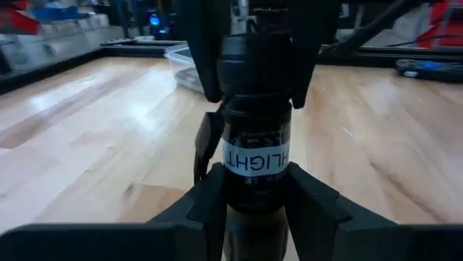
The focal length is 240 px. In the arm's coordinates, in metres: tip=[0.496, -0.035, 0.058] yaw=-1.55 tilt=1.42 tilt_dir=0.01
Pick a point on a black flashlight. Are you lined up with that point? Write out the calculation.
Black flashlight: at (255, 156)
Where the gripper would land if lowered vertically: (248, 247)
Offset right in the picture ≈ -0.002 m
Offset up in the picture ≈ -0.017 m (measured parallel to the ground, though from here the point appears above the landing spot)
Picture right, in the arm's axes = (cos(yaw), sin(yaw)) = (cos(-1.55), sin(-1.55)) = (0.021, -1.000)
Picture up, in the arm's axes = (-sin(yaw), cos(yaw)) = (1.000, 0.021)
Move = offset right · picture right + offset up · picture up = -0.002 · (0.021, -1.000) + (-0.017) · (1.000, 0.021) = (-0.017, 0.002) m
Goal = tip + move = (0.496, -0.035) + (-0.017, 0.002) = (0.479, -0.033) m
Distance to move = √((-0.017)² + 0.002²) = 0.017 m
Lined up (within 0.02 m)? 0.017 < 0.02, so yes
